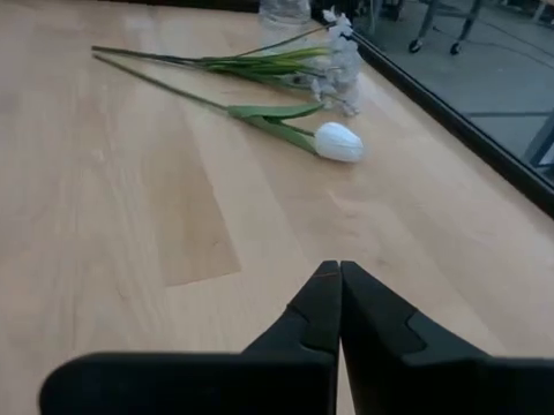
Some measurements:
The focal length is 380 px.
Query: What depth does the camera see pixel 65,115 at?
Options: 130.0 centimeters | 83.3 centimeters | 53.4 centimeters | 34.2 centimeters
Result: 34.2 centimeters
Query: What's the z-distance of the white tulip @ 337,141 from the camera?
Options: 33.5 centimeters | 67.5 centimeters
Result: 33.5 centimeters
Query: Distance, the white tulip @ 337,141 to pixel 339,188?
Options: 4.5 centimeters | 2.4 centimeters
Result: 4.5 centimeters
